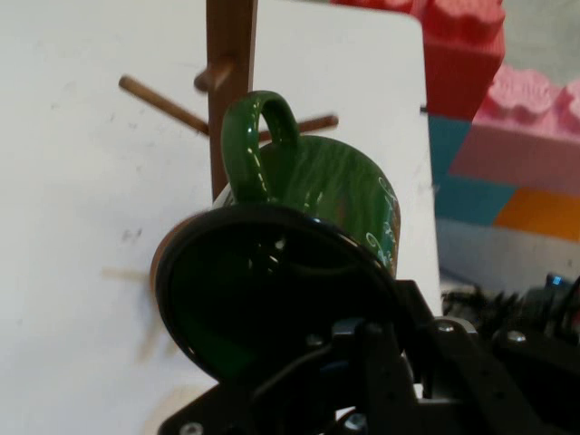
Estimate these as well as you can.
> How far away from the viewer does the spot at pixel (101, 67) sit?
0.678 m
> The spot at pixel (439, 246) is further than the spot at pixel (50, 236) by how much?
0.772 m
> What's the z-distance of the spot at pixel (451, 133) from the camera?
1.061 m
